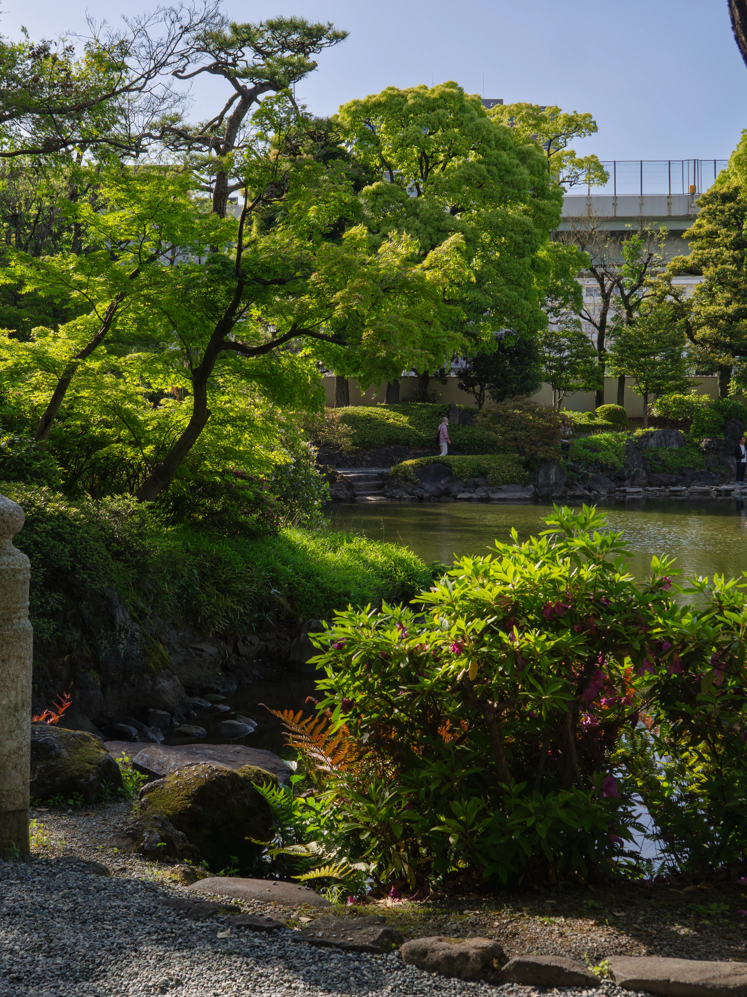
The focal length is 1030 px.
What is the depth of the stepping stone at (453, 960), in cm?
280.5
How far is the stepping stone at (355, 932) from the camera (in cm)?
301.6
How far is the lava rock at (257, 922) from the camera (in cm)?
310.4
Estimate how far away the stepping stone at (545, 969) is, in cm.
273.4
